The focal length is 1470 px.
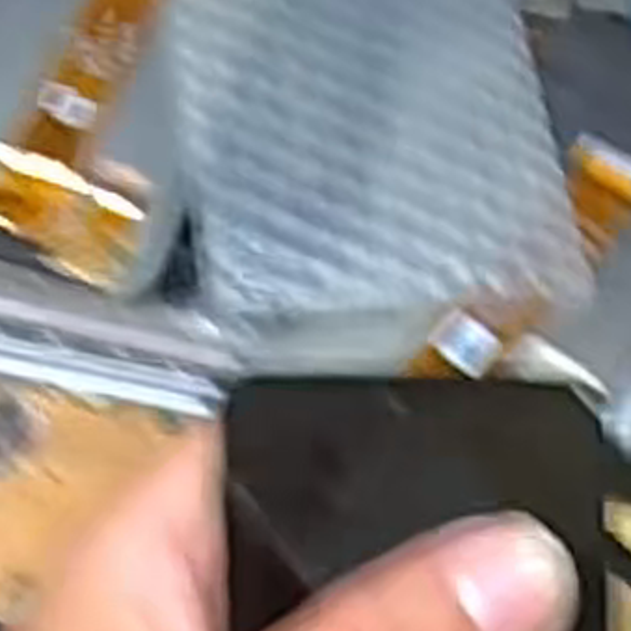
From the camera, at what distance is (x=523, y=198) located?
1.128ft

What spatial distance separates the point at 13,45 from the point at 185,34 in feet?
0.14

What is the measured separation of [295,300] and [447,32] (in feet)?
0.28

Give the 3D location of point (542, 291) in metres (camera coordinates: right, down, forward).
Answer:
(0.052, -0.006, 0.336)

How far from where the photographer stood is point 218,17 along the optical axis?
0.35 m

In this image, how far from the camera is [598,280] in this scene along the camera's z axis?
1.130ft

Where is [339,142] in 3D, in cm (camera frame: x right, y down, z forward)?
(0.6, -4.0, 34.1)

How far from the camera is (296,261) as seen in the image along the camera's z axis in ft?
1.06

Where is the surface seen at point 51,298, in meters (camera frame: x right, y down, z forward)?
(-0.060, -0.004, 0.340)

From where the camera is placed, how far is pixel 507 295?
33.2 centimetres

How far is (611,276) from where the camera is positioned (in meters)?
0.34

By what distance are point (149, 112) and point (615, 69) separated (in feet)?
0.40

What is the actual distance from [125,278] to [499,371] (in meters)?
0.09

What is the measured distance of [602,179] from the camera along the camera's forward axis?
1.154ft

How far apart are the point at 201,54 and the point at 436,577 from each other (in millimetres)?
167

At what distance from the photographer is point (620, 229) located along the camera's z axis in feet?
1.14

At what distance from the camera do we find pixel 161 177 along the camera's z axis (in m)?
0.33
